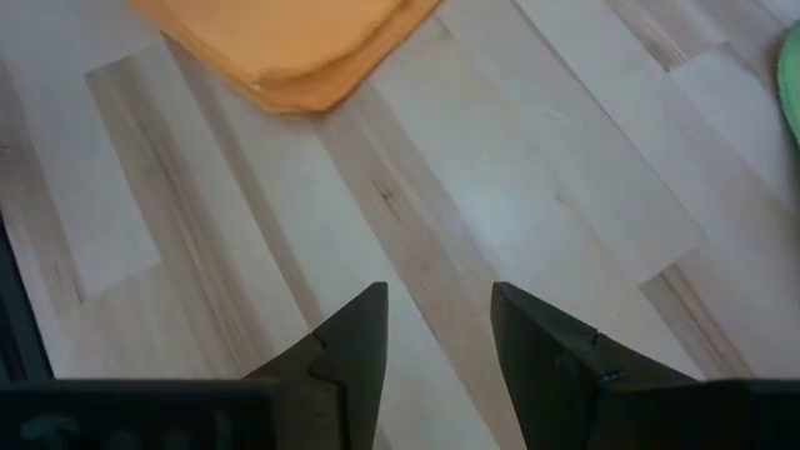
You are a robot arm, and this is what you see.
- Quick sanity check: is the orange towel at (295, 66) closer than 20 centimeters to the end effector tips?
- yes
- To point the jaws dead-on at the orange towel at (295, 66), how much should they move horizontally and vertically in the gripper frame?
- left: 6.4 centimeters, then up: 5.9 centimeters
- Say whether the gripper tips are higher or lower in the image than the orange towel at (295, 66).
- lower
